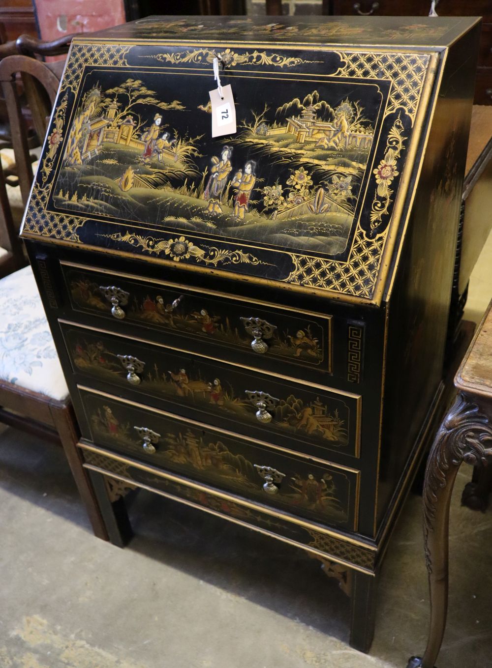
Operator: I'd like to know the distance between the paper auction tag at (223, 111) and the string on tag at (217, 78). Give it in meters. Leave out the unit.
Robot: 0.05
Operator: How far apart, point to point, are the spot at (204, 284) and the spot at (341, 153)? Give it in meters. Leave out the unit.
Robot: 0.27
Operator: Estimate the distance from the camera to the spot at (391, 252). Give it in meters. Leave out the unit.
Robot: 1.23
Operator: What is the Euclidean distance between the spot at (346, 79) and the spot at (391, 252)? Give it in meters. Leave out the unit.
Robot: 0.25
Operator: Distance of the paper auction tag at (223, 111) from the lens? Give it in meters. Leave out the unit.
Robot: 1.35
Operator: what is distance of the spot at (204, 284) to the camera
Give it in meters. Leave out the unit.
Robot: 1.36
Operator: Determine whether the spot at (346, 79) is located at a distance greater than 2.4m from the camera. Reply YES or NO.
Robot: NO
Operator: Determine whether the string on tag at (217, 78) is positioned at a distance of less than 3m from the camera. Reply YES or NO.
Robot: YES
